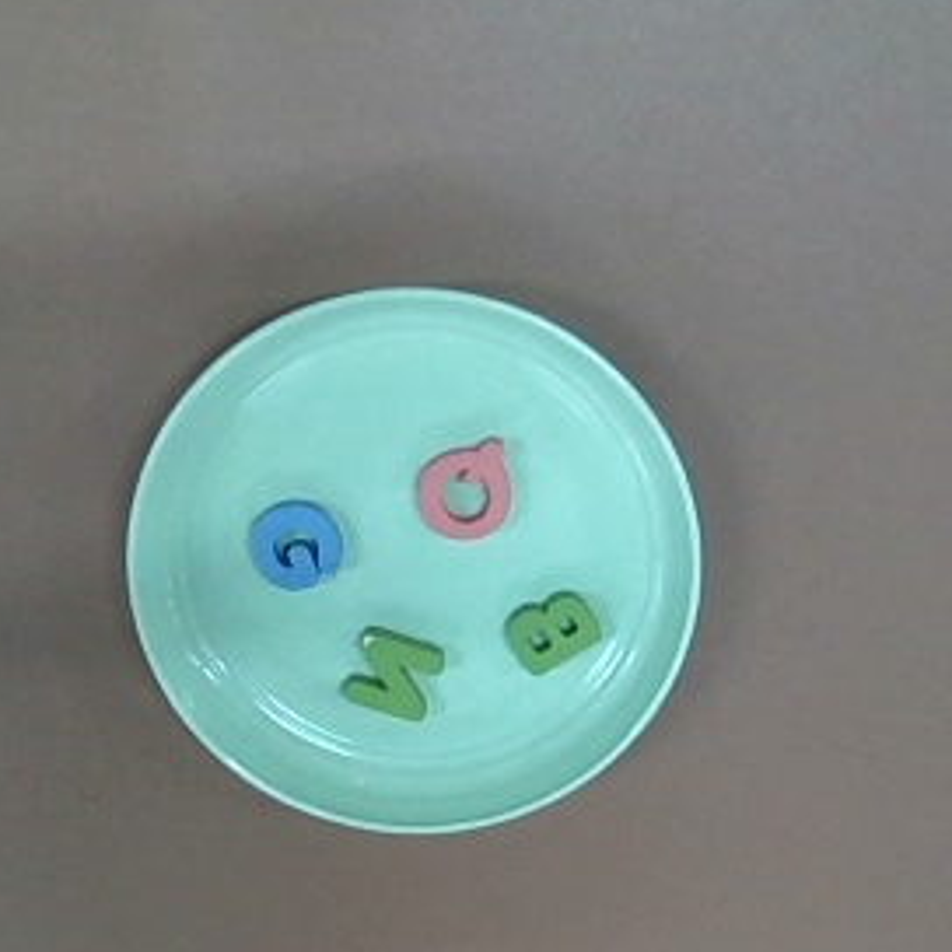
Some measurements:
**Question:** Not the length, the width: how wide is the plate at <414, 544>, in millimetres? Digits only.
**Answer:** 197

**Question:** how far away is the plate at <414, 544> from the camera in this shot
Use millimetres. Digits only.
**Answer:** 488

